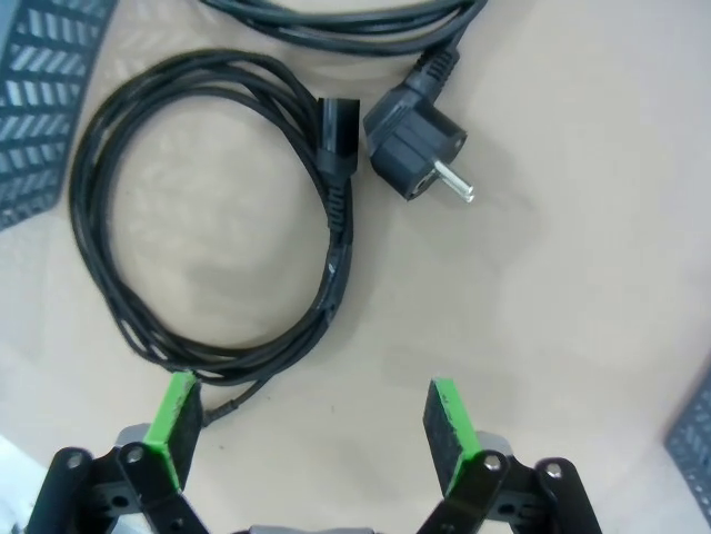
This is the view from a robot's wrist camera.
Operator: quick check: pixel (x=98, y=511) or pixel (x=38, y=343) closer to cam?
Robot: Pixel (x=98, y=511)
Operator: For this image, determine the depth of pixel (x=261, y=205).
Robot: Around 7.4 inches
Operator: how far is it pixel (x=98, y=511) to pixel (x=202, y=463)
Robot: Around 7.3 inches
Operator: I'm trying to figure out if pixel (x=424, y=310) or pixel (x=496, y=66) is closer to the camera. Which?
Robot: Pixel (x=496, y=66)
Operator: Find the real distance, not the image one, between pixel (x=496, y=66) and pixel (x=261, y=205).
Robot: Around 5.1 inches
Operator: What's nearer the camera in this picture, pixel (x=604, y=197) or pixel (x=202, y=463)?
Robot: Pixel (x=604, y=197)
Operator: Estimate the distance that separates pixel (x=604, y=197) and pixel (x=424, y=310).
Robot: Around 4.3 inches
